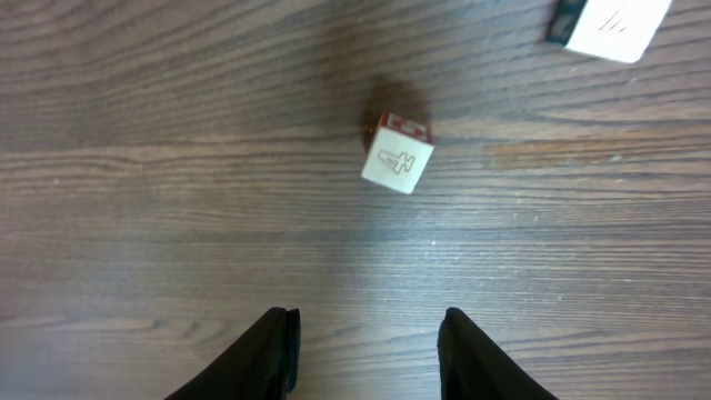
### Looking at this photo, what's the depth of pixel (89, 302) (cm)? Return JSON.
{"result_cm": 31.8}

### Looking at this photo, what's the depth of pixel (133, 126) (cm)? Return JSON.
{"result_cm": 23.0}

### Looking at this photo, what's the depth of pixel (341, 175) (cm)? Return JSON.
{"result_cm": 22.6}

